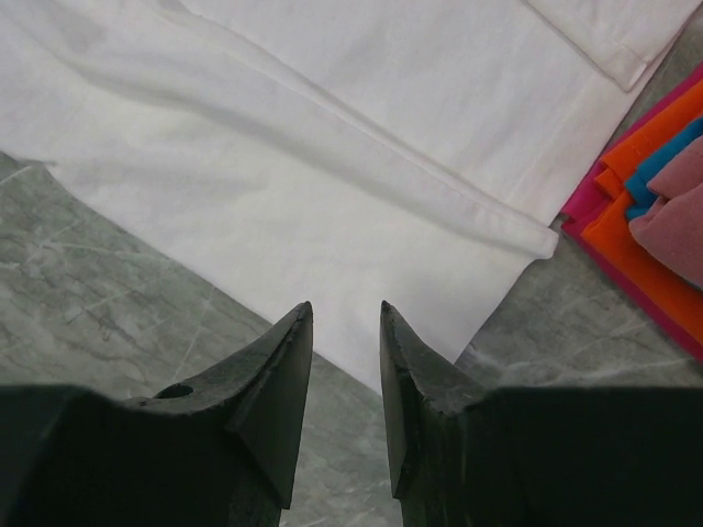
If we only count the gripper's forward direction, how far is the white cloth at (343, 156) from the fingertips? Approx. 9 cm.
